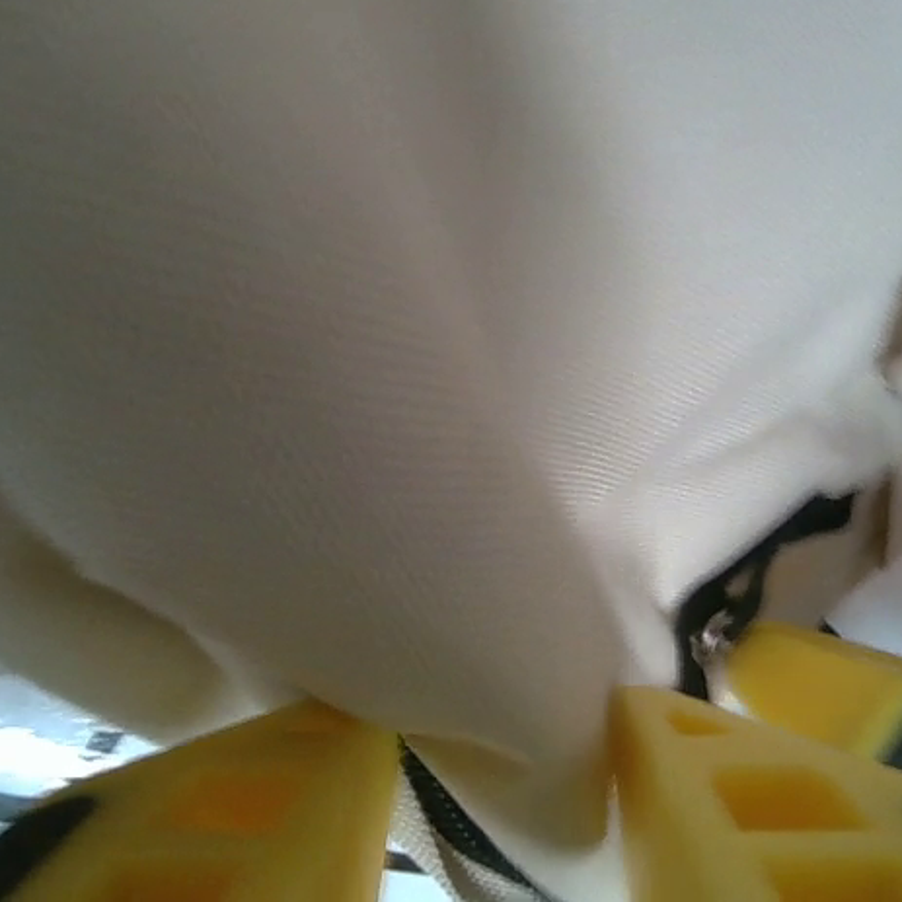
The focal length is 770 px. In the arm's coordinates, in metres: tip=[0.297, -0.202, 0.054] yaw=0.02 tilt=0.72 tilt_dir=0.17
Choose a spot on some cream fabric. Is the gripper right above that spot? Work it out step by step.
Cream fabric: pixel (517, 610)
Going straight down, the gripper lands at: (506, 719)
Error right in the picture ≈ -0.002 m
Error up in the picture ≈ 0.019 m
Picture right, in the arm's axes = (cos(yaw), sin(yaw)) = (cos(0.02), sin(0.02)) = (1.000, 0.020)
Picture up, in the arm's axes = (-sin(yaw), cos(yaw)) = (-0.020, 1.000)
Move = error right * picture right + error up * picture up = -0.002 * (1.000, 0.020) + 0.019 * (-0.020, 1.000) = (-0.002, 0.019) m
New position = tip + move = (0.297, -0.202) + (-0.002, 0.019) = (0.295, -0.183) m
Distance to move = sqrt((-0.002)^2 + 0.019^2) = 0.019 m
Lined up (within 0.02 m)? 0.019 < 0.02, so yes
